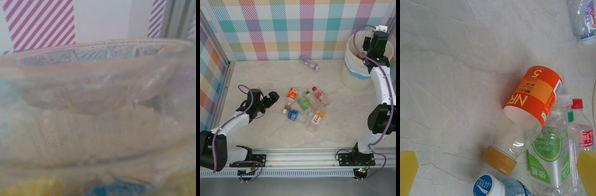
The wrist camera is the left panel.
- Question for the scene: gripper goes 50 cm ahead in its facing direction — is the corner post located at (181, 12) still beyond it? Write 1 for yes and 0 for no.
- 0
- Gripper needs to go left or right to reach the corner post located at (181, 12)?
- right
